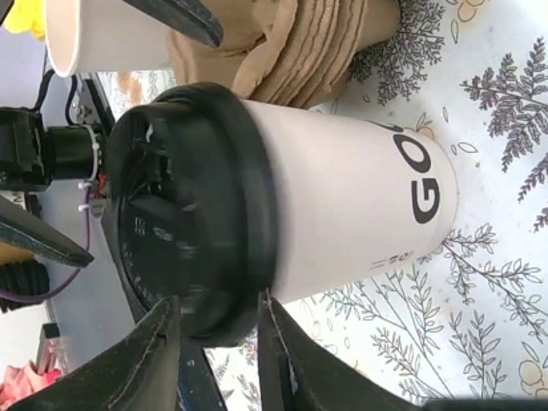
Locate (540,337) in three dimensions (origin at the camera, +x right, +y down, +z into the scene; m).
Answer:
(0.100, 0.050, 0.202)

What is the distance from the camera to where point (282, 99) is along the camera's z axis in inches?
8.67

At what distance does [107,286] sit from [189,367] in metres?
0.229

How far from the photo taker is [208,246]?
0.494 ft

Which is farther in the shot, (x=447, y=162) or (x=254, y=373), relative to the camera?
(x=254, y=373)

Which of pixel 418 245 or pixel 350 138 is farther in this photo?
pixel 418 245

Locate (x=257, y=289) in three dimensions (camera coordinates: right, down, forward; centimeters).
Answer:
(-0.5, 2.4, 15.1)

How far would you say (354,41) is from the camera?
208 millimetres

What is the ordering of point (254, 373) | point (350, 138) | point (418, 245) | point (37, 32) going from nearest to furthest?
1. point (350, 138)
2. point (418, 245)
3. point (254, 373)
4. point (37, 32)

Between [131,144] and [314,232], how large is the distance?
6.9 centimetres

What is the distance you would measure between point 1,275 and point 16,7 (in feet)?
2.052

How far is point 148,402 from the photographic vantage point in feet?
0.275

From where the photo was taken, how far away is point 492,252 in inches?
8.53

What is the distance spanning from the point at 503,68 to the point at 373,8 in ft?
0.187

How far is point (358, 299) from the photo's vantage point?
27.9cm

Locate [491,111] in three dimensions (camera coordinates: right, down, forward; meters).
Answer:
(0.084, -0.036, 0.215)

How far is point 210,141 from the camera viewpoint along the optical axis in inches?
6.12

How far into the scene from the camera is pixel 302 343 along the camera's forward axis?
0.105 m

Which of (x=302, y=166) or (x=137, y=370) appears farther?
(x=302, y=166)

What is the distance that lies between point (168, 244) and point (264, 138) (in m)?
0.045

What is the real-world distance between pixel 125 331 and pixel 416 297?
43.4 centimetres

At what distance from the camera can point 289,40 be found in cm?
19.9

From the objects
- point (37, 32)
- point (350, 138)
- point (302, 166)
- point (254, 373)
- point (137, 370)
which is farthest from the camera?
point (37, 32)
